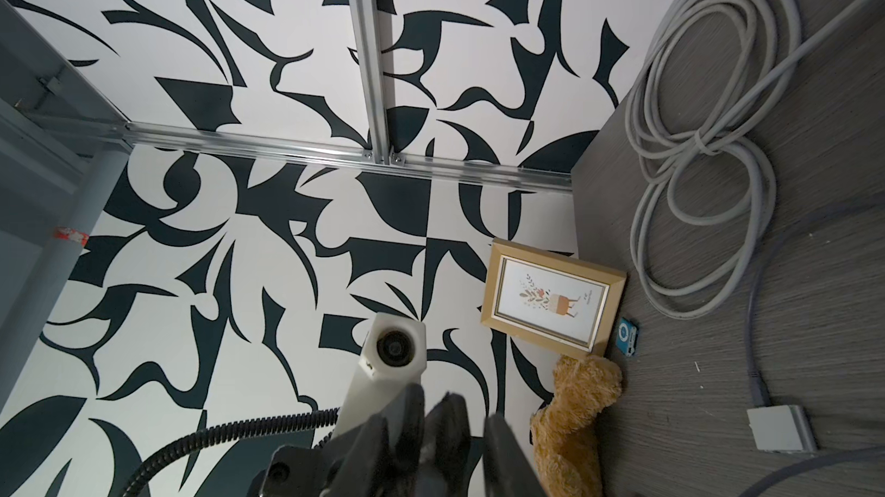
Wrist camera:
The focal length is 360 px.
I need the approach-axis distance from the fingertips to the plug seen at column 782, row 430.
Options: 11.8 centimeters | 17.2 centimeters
11.8 centimeters
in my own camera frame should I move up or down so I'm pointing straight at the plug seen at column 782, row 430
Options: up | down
down
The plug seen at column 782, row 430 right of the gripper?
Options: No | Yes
Yes
